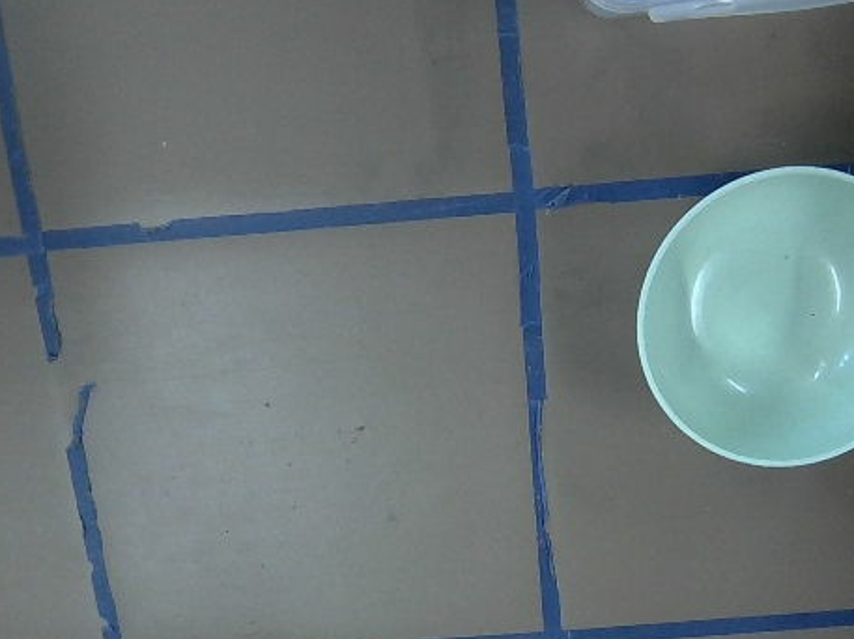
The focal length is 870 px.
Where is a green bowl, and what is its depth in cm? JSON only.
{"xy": [787, 316], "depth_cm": 44.0}
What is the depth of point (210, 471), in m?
0.464
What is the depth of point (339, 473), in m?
0.465
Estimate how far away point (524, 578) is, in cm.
47.9
